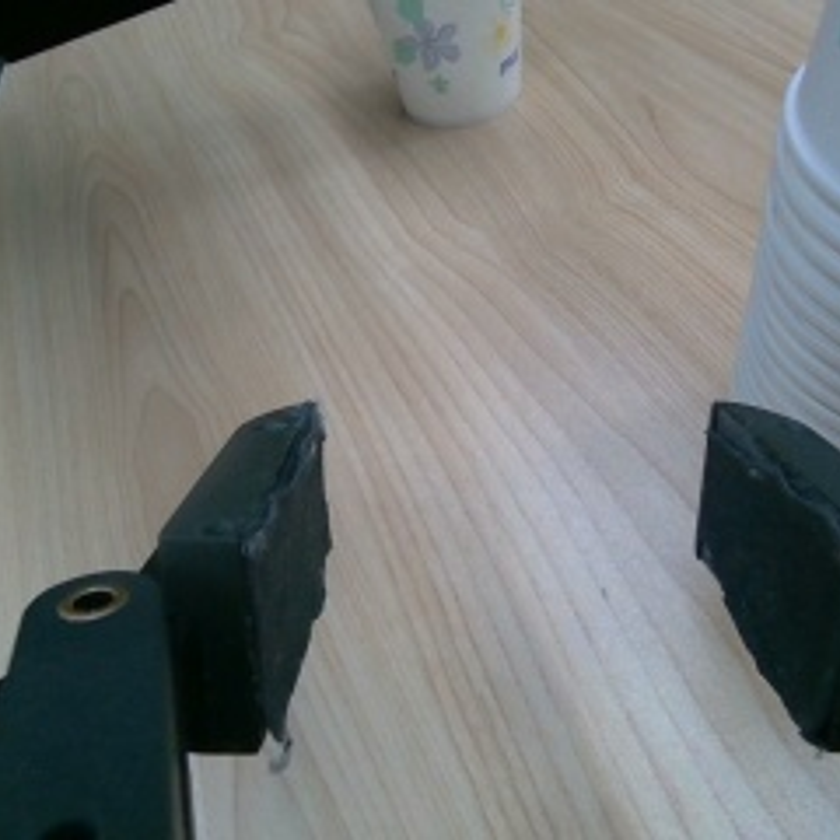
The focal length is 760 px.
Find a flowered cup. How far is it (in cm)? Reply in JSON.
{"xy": [453, 40], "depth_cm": 29.5}
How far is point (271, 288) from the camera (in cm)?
28.6
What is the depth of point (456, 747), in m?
0.175
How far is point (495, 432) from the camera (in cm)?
22.7
